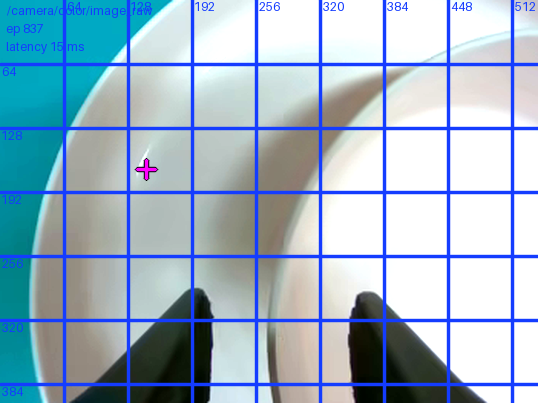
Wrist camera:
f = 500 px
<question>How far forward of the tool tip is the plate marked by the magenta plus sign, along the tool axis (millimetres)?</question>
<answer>Still 49 mm.</answer>
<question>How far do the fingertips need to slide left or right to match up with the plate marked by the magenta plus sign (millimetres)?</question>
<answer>Maybe 37 mm to the left.</answer>
